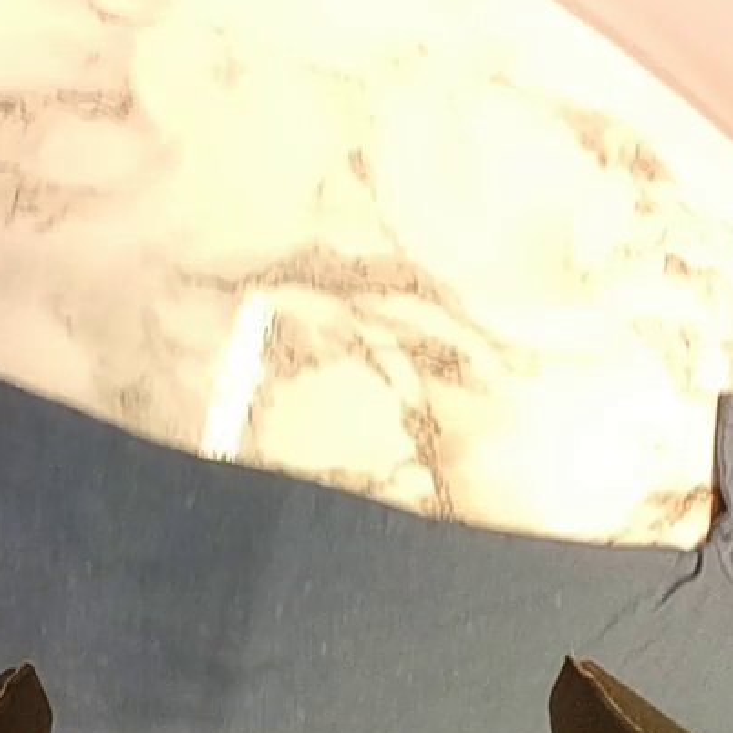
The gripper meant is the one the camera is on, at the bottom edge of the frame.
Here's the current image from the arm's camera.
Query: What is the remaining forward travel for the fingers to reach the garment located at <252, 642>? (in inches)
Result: 3.3 in.
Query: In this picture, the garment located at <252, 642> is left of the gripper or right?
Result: Left.
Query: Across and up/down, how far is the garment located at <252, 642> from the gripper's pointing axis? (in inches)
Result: Left by 0.6 in and down by 3.0 in.
